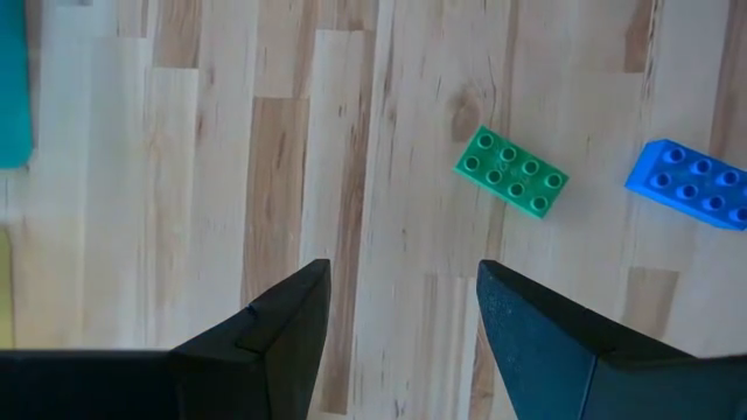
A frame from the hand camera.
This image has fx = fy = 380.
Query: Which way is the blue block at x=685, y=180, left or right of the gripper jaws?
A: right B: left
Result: A
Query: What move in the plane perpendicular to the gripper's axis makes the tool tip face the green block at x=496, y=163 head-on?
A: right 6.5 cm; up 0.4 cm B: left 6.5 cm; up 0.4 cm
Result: A
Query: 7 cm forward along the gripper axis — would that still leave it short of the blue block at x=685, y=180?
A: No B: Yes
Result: B
